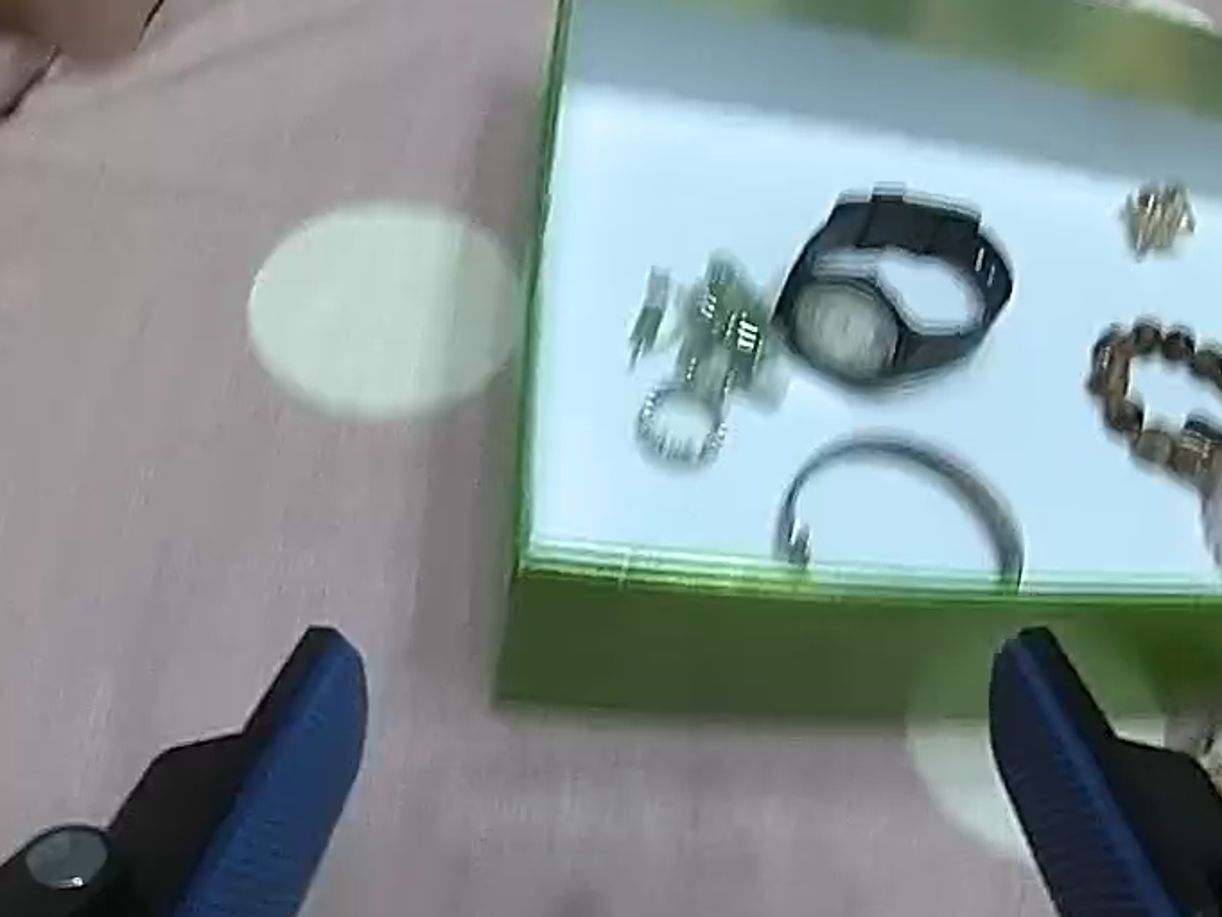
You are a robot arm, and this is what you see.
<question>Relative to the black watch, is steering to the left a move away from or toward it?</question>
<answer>Away from.</answer>
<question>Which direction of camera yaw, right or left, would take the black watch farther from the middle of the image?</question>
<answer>Left.</answer>
